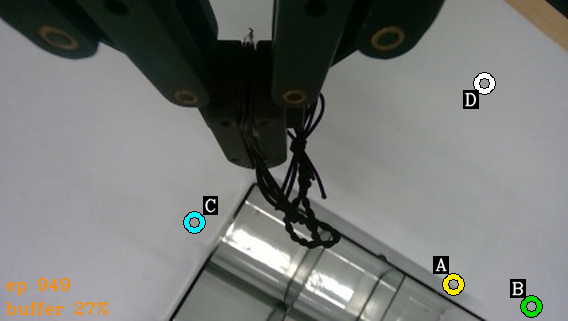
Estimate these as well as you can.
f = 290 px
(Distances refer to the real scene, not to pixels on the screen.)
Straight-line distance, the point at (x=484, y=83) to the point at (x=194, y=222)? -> 25.4 centimeters.
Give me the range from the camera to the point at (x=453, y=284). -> 22.6 centimeters.
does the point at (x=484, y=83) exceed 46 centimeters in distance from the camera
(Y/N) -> N.
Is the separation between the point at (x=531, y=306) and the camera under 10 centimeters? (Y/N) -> N.
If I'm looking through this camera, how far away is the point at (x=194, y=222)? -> 20.1 centimeters.
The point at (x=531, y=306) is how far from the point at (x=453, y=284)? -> 7.0 centimeters.
